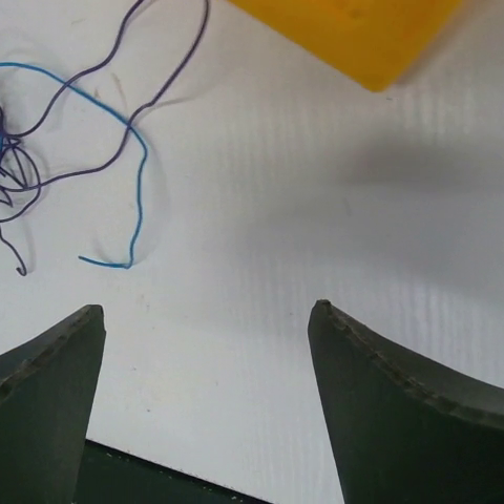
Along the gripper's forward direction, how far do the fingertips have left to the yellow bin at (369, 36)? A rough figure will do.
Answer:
4 centimeters
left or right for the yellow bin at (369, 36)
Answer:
right
